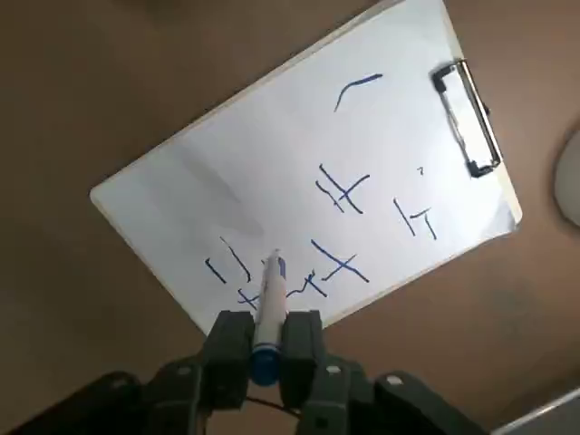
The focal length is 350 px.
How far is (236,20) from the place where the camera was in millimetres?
248

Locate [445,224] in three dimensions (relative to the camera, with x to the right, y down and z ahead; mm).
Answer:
(136, 3, 310)

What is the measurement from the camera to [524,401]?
392 mm

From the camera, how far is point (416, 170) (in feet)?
0.959

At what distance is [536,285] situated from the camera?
342 mm

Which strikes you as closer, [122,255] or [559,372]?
[122,255]

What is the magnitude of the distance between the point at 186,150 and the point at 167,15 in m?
0.095

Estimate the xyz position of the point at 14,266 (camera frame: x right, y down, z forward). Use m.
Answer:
(-0.241, 0.039, 0.300)

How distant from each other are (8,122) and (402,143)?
0.998 ft

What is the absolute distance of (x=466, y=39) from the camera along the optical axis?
0.262 meters

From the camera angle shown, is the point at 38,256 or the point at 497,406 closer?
the point at 38,256

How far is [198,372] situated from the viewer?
101 mm

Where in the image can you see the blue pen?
(267,308)

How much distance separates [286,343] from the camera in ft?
0.395

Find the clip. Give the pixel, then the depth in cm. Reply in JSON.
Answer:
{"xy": [466, 116], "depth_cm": 27.8}

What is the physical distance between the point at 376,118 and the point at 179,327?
0.844ft

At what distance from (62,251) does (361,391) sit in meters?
0.295

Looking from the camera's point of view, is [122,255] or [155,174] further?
[122,255]

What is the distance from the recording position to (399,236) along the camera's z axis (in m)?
0.312
